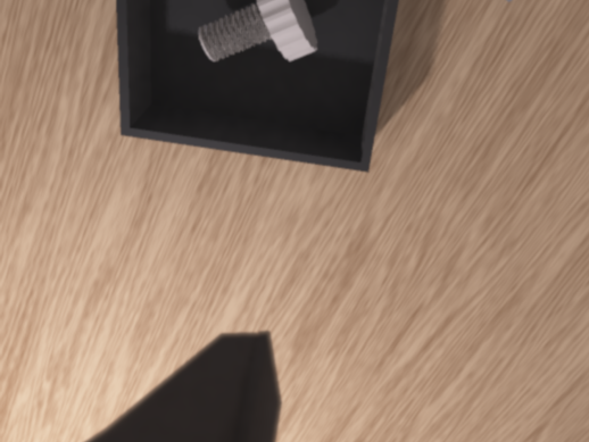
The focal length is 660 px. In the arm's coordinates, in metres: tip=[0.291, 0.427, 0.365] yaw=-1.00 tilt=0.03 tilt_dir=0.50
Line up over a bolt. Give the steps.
Bolt: pixel (275, 16)
Spot straight below the gripper: (397, 6)
Offset right in the image ≈ -0.061 m
Offset up in the image ≈ 0.008 m
Image right, in the arm's axes = (cos(yaw), sin(yaw)) = (cos(-1.00), sin(-1.00)) = (0.540, -0.841)
Image up, in the arm's axes = (-sin(yaw), cos(yaw)) = (0.841, 0.540)
Move = offset right × image right + offset up × image up = -0.061 × (0.540, -0.841) + 0.008 × (0.841, 0.540) = (-0.026, 0.056) m
New position = tip + move = (0.291, 0.427) + (-0.026, 0.056) = (0.265, 0.483) m
Distance to move = √((-0.026)² + 0.056²) = 0.062 m
Already lined up (within 0.02 m)? 0.062 ≥ 0.02, so no
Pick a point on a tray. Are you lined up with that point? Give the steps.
Tray: pixel (256, 78)
Spot straight below the gripper: (397, 6)
Offset right in the image ≈ -0.084 m
Offset up in the image ≈ -0.036 m
Image right, in the arm's axes = (cos(yaw), sin(yaw)) = (cos(-1.00), sin(-1.00)) = (0.540, -0.841)
Image up, in the arm's axes = (-sin(yaw), cos(yaw)) = (0.841, 0.540)
Move = offset right × image right + offset up × image up = -0.084 × (0.540, -0.841) + (-0.036) × (0.841, 0.540) = (-0.076, 0.051) m
New position = tip + move = (0.291, 0.427) + (-0.076, 0.051) = (0.215, 0.478) m
Distance to move = √((-0.076)² + 0.051²) = 0.092 m
Lined up (within 0.02 m)? 0.092 ≥ 0.02, so no
